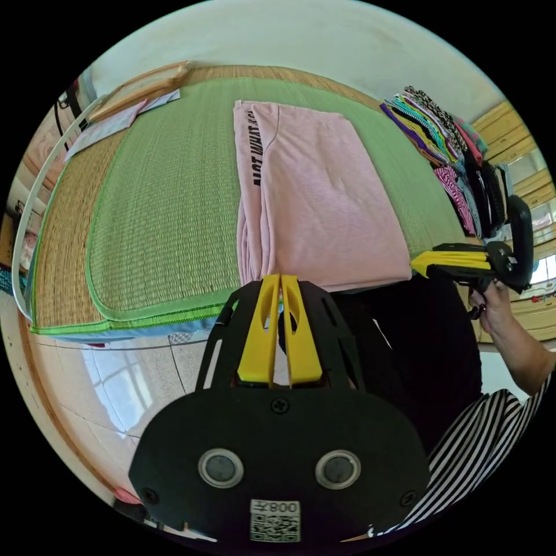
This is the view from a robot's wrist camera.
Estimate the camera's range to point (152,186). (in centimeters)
Around 27.7 cm
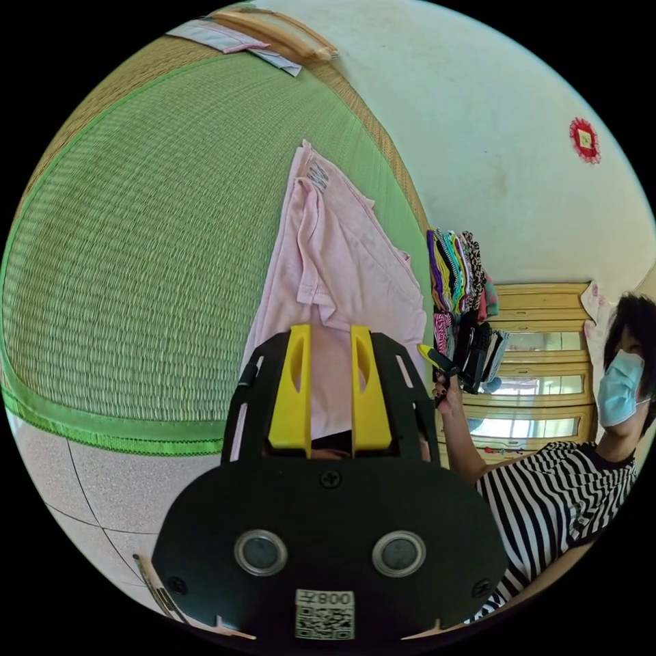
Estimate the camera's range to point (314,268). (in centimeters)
Around 29.0 cm
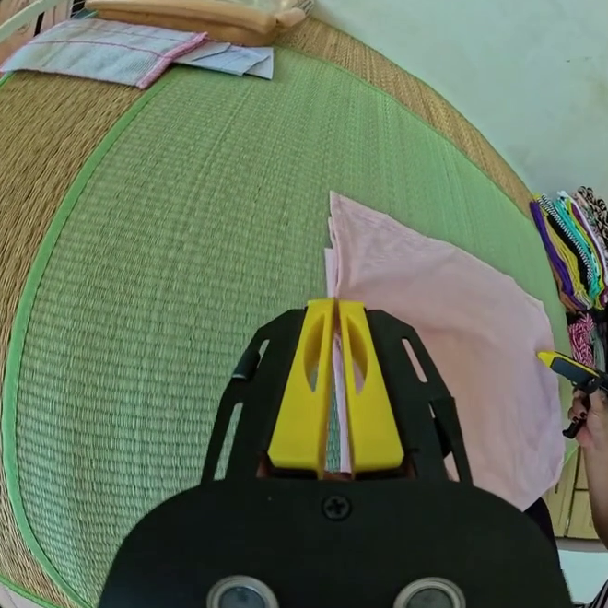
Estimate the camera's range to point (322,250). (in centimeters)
Around 34.9 cm
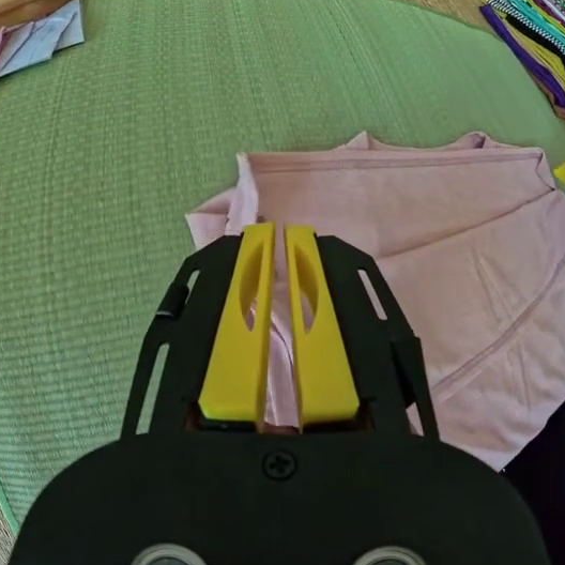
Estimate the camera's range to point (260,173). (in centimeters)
Around 37.5 cm
